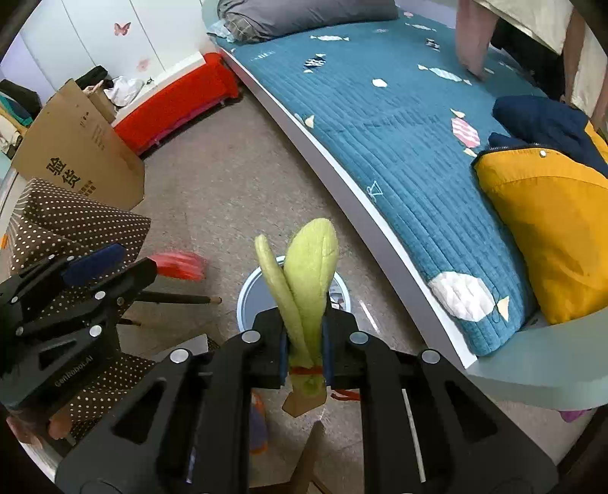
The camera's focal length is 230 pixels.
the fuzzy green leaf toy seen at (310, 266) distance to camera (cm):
10.1
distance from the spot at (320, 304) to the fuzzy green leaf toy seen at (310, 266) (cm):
1.7
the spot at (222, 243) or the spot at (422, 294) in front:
spot at (422, 294)
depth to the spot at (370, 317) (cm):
67.0
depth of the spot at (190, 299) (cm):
61.8
